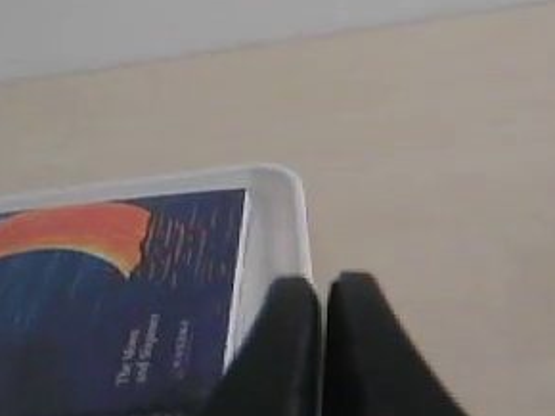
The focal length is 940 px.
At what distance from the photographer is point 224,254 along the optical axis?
0.464 meters

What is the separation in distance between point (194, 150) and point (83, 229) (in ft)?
0.340

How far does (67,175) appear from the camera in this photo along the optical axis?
1.877 ft

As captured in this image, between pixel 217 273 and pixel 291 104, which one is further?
pixel 291 104

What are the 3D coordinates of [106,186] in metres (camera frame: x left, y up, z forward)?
(0.097, 0.012, 0.543)

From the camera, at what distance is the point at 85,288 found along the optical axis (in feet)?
1.501

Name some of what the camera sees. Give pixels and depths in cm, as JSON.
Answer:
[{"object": "tray", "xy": [280, 206], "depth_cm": 50.6}]

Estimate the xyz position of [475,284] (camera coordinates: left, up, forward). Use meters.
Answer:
(-0.091, -0.035, 0.436)

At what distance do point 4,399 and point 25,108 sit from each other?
0.980ft

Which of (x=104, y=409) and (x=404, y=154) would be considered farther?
(x=404, y=154)

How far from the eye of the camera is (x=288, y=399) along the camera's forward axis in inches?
3.49

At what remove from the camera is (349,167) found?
1.757 feet

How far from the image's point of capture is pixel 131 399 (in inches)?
15.52

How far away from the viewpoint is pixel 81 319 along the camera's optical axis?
0.440m

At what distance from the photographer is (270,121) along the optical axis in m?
0.594

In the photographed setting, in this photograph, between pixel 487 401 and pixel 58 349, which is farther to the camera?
pixel 58 349

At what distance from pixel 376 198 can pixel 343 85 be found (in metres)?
0.140

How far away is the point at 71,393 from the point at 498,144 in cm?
26.9
